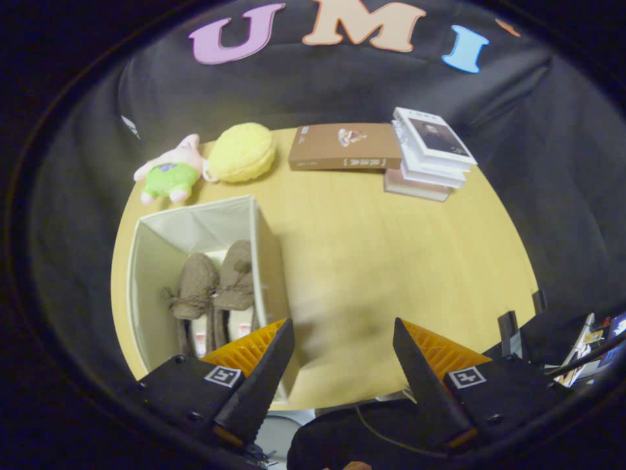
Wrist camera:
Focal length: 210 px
range to pixel column 199, row 269	12.3 inches
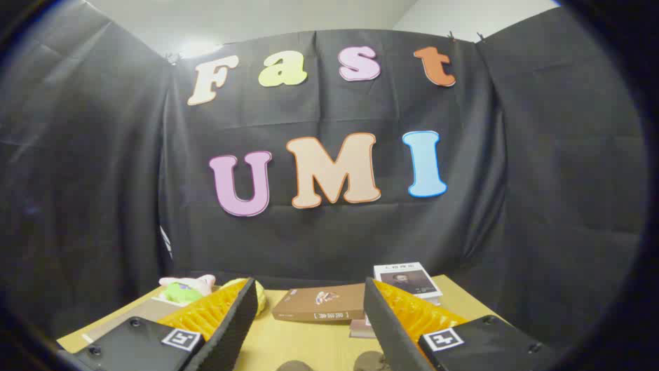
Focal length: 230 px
range to the light wooden table near column 321, row 353	15.8 inches
